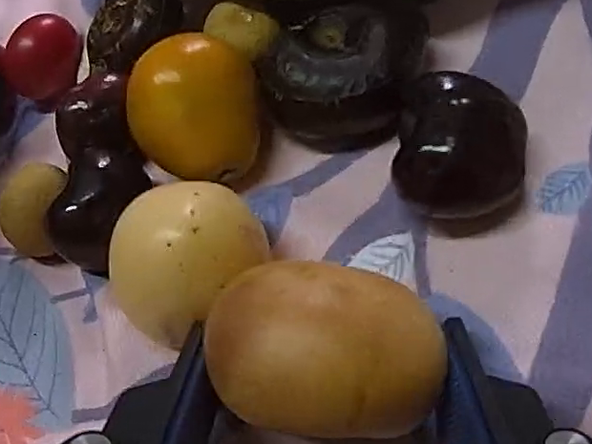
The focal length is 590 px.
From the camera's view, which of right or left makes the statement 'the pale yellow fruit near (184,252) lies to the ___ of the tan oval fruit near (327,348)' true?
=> left
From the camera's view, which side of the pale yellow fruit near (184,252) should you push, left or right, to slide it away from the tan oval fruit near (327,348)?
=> right
